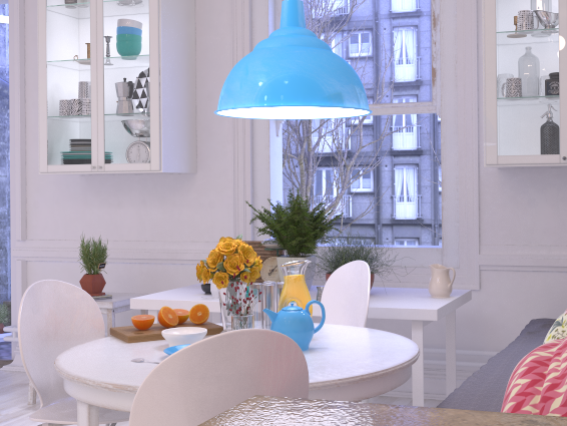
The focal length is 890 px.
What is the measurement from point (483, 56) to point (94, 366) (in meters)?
2.52

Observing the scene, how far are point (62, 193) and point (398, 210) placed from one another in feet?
11.7

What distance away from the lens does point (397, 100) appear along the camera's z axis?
197 inches

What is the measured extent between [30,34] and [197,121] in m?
1.33

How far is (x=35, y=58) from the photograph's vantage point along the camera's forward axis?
5.79m

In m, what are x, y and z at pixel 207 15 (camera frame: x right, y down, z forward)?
(-0.45, -1.17, 5.29)

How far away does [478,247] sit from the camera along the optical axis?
468 cm

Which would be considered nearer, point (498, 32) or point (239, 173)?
point (498, 32)

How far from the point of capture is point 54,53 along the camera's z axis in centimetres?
525

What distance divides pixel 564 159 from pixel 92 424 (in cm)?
255

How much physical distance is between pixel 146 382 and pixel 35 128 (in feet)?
13.9

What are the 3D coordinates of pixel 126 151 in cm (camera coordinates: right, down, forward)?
(-88, -34, 507)

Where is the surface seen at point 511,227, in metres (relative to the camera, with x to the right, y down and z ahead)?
(1.20, 0.08, 4.62)

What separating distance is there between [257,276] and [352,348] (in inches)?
18.3

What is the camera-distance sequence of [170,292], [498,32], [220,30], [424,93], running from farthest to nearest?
[220,30] > [424,93] > [170,292] > [498,32]

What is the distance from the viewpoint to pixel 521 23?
4.18 metres

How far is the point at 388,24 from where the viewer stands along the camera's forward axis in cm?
500

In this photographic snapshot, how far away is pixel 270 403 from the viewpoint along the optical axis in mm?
1260

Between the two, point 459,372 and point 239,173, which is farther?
point 239,173

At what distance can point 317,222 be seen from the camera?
4.56 metres

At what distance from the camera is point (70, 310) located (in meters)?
3.15

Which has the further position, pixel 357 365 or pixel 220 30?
pixel 220 30

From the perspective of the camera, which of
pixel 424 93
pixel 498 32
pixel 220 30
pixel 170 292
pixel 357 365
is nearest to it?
pixel 357 365
